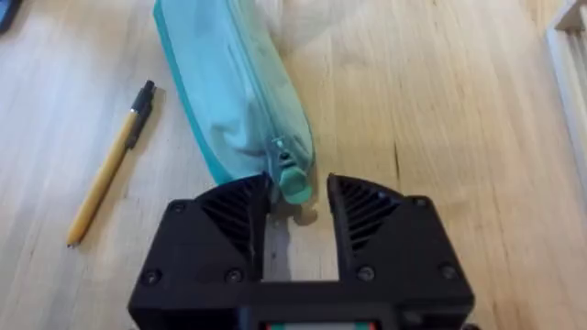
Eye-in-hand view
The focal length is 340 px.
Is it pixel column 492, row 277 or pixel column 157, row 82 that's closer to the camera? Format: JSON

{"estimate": "pixel column 492, row 277"}

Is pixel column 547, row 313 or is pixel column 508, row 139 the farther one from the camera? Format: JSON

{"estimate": "pixel column 508, row 139"}

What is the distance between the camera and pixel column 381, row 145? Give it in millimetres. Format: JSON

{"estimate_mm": 267}

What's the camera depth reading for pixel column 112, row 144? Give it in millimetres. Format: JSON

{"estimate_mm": 286}

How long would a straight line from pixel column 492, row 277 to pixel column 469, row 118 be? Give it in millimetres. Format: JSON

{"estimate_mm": 123}

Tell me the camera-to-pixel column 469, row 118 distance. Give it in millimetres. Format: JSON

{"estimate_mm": 272}

